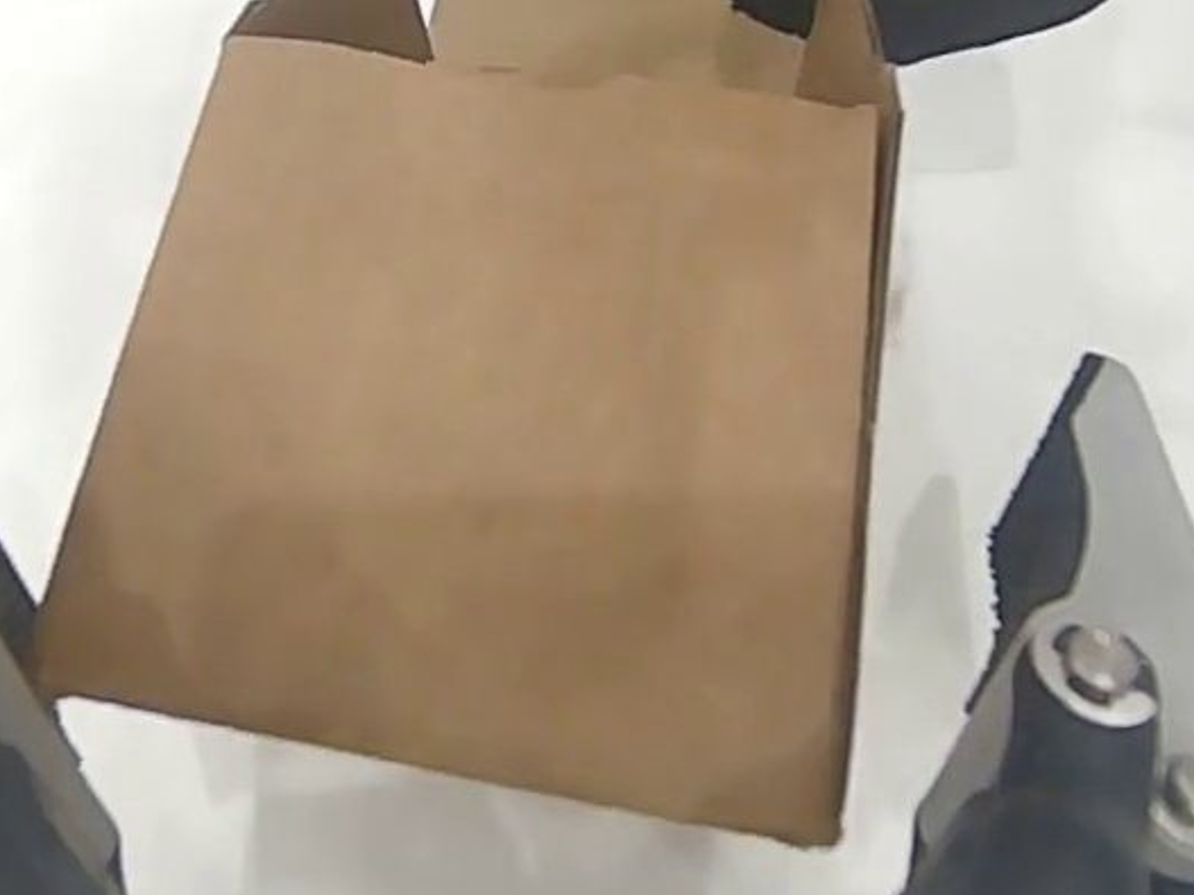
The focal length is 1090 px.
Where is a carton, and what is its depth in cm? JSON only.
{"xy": [506, 408], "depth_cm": 10.4}
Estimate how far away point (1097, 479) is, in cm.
9.9
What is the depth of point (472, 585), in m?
0.100
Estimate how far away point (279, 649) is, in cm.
10.1
